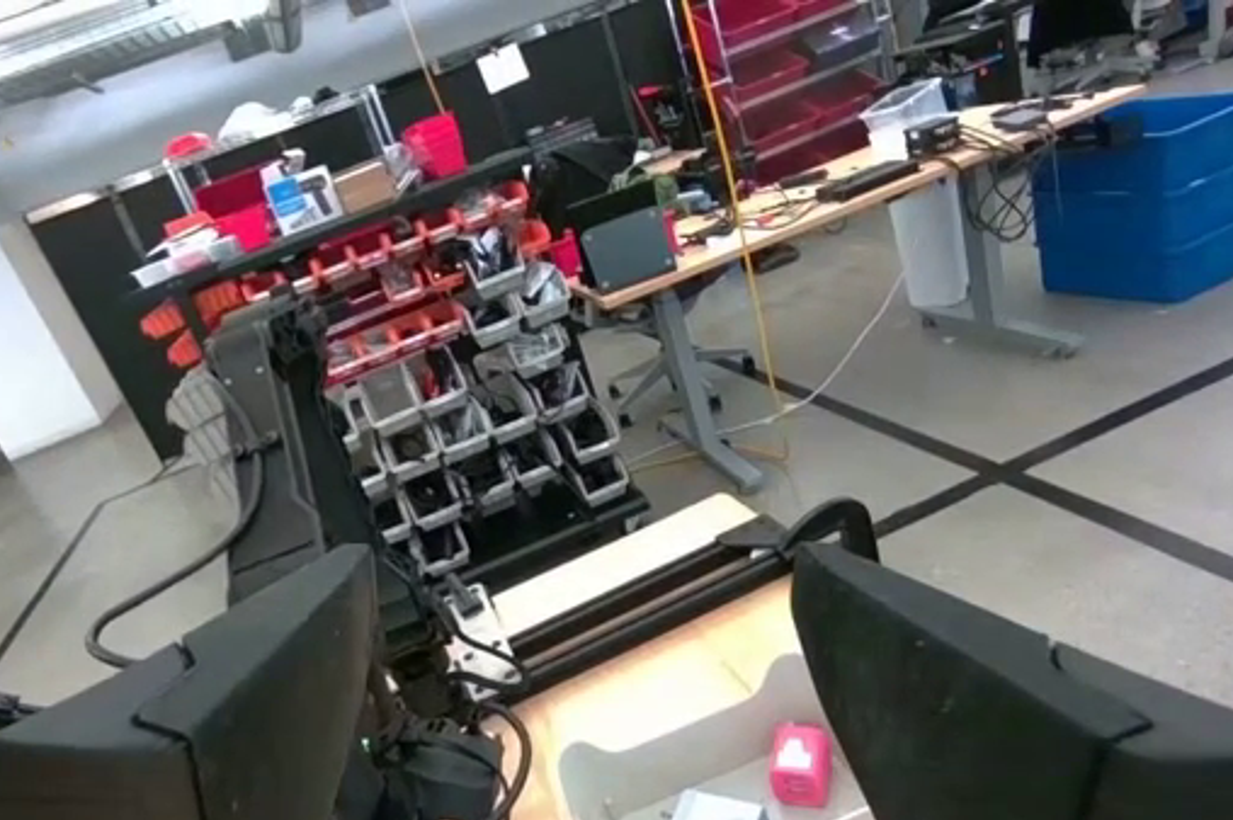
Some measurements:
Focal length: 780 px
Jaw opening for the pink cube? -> 3.9 centimeters.
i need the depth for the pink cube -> 52.7 centimeters.
